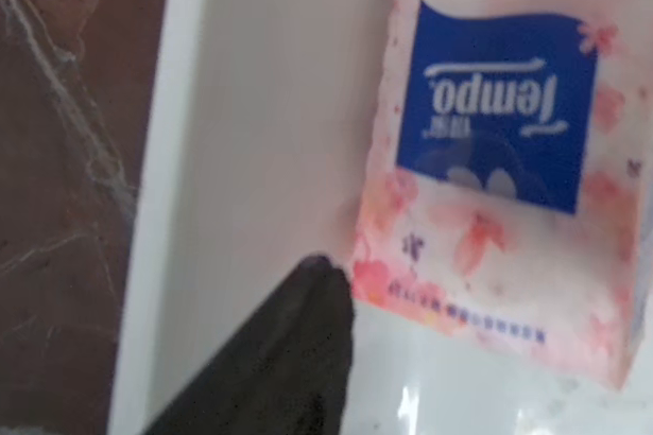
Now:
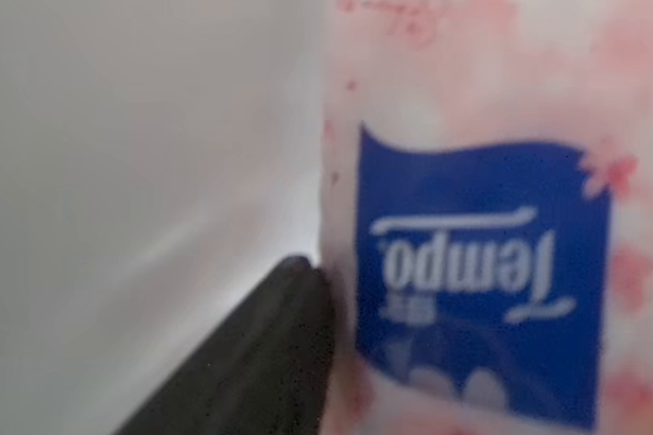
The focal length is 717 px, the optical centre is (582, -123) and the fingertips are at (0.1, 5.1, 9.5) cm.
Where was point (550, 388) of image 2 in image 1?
[547, 182]
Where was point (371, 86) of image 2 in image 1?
out of view
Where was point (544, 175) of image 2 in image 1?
[553, 36]
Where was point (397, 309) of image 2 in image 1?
[442, 127]
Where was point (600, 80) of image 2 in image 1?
out of view
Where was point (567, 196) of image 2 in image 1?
[568, 51]
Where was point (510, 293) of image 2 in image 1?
[524, 115]
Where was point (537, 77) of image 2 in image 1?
out of view
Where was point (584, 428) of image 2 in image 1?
[568, 210]
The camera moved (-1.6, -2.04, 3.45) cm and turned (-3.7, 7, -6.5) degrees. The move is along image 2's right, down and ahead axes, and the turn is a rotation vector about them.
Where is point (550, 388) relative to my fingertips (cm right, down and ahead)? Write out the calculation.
In image 1: (547, 182)
Lens distortion: small
Without the rotation = (547, 182) rotated by (3.7, -7, 6.5) degrees = (429, 122)
Shift in y = 122 − 388 = -266 px
Pixels from centre = 122 − (-123) = 245 px
Depth = (focal length × move down − pixels from centre × move ahead) / shift = (717 × (-2.04) − 245 × 3.45) / (-266) = (-1462.68 − 845.25) / (-266) = -2307.93 / (-266) = 8.7 cm
Right of the camera ≈ -0.4 cm
Down from the camera ≈ 5.8 cm
Offset = (right, down, depth) − fingertips = (-0.4, 5.8, 8.7) − (0.1, 5.1, 9.5) = (-0.5, 0.7, -0.8) cm
Would closing now pinch that exact spot? yes
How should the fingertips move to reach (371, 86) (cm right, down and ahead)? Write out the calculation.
In image 1: out of view, so can't triangulate
Depth by eye ≈ 8.7 cm
Right of the camera = (x − centre x) × depth / focal length = (371 − 582) × 8.7 / 717 = -2.6 cm
Down from the camera = (y − centre y) × depth / focal length = (86 − (-123)) × 8.7 / 717 = 2.5 cm
Offset = (right, down, depth) − fingertips = (-2.6, 2.5, 8.7) − (0.1, 5.1, 9.5) = (-2.7, -2.6, -0.8) cm
Would closing now pinch that exact spot? no
